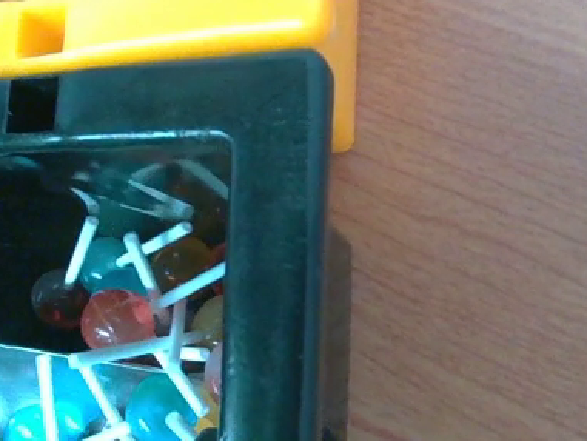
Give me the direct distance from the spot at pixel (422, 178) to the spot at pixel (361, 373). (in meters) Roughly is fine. 0.05 m
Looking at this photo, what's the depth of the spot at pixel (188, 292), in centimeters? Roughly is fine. 12 cm
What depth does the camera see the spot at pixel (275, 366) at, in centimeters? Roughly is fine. 6 cm
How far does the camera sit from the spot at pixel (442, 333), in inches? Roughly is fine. 5 in
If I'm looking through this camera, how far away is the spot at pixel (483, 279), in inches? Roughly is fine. 5 in
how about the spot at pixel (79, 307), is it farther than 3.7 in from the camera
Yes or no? yes
